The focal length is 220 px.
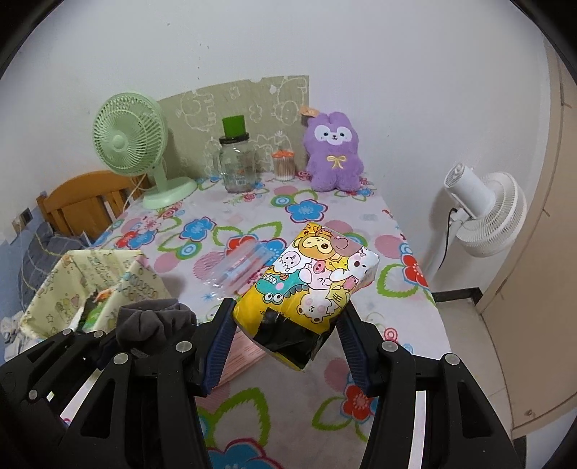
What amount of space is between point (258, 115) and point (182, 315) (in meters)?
0.574

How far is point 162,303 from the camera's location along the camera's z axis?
11.7 cm

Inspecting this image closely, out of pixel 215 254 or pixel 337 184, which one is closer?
pixel 215 254

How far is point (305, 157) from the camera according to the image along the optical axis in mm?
602

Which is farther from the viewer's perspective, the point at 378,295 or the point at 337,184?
the point at 337,184

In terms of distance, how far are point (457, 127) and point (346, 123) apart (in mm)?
398

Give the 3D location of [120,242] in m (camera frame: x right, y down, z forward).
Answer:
(-0.377, -0.010, 0.403)

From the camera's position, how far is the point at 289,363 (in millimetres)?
94

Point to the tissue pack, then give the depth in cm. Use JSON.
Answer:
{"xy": [313, 278], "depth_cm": 10.9}

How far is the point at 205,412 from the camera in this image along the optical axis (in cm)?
16.5

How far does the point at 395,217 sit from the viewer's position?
2.305 ft

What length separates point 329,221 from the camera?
40.5 centimetres

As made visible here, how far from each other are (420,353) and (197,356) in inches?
9.29

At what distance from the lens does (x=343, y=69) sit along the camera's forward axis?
1.406 ft

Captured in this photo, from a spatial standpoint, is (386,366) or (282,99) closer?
(386,366)

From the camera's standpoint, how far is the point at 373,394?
0.205 ft

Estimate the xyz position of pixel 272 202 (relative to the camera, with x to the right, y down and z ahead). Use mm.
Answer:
(-31, -96, 475)

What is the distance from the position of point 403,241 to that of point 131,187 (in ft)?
2.710
